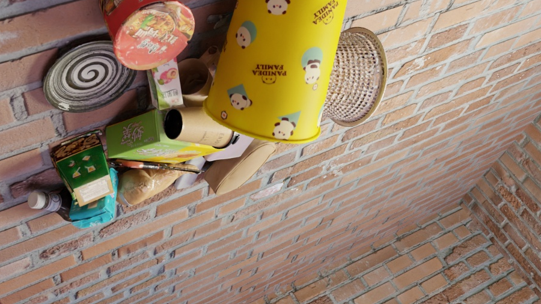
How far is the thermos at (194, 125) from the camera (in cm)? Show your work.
Edges: (163, 120), (235, 134)
True size across the view ≈ 14.3 cm
Size in the image = √((235 - 163)² + (134 - 120)²) = 73 px
Focal length ≈ 550 px
Depth = focal length · true size / size in the image = 550 · 14.3 / 73 = 107.7 cm
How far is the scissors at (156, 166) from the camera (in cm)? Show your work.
Edges: (109, 161), (202, 170)
True size across the view ≈ 20.5 cm
Size in the image = √((202 - 109)² + (170 - 161)²) = 93 px
Depth = focal length · true size / size in the image = 550 · 20.5 / 93 = 121.2 cm
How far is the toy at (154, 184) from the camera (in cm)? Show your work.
Edges: (117, 200), (191, 165)
True size across the view ≈ 19.7 cm
Size in the image = √((191 - 117)² + (200 - 165)²) = 82 px
Depth = focal length · true size / size in the image = 550 · 19.7 / 82 = 132.1 cm
